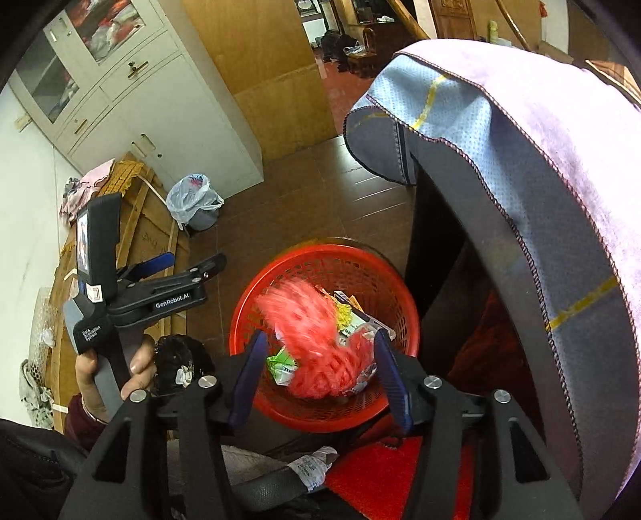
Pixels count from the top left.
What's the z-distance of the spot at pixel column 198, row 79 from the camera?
68.7 centimetres
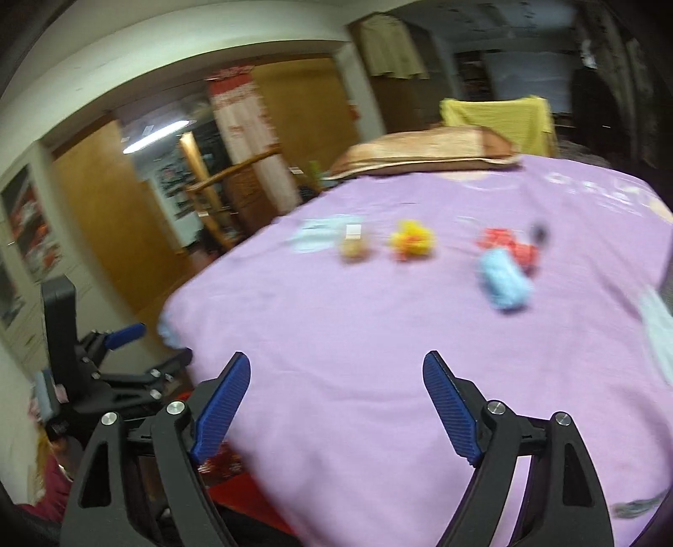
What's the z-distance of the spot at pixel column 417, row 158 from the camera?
63.4 centimetres
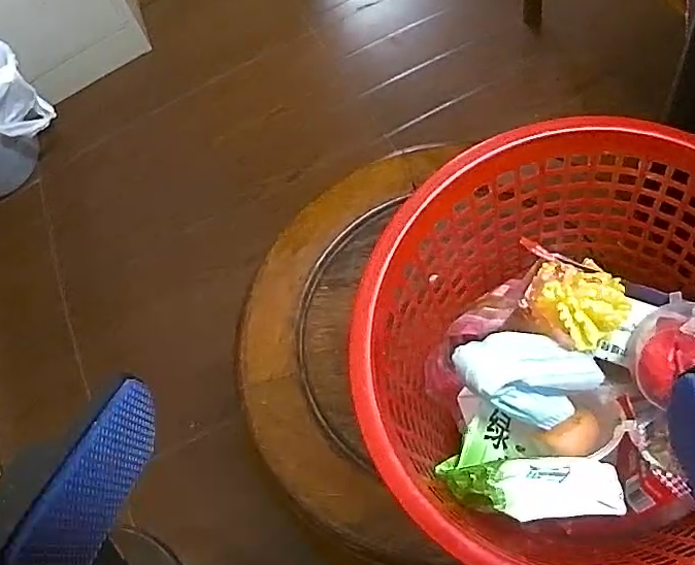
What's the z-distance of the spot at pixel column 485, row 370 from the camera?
25.7 centimetres
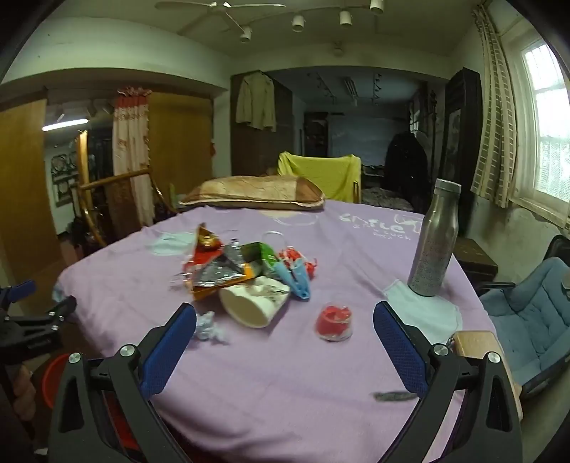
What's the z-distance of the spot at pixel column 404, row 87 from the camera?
249.7 centimetres
